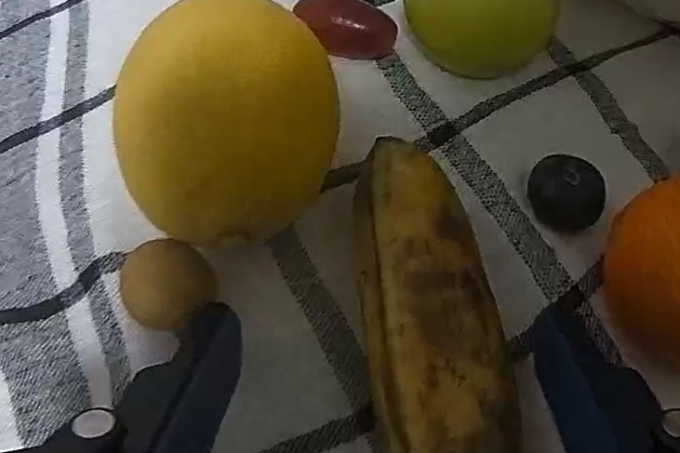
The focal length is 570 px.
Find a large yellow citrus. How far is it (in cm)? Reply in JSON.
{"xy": [227, 114], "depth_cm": 11.0}
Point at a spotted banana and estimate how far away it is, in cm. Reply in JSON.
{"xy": [436, 343], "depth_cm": 10.5}
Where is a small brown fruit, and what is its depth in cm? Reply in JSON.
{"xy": [166, 283], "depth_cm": 11.9}
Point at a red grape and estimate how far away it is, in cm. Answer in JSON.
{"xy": [345, 23], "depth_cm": 17.2}
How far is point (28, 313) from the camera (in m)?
0.128
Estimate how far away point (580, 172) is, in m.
0.143
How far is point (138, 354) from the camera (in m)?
0.122
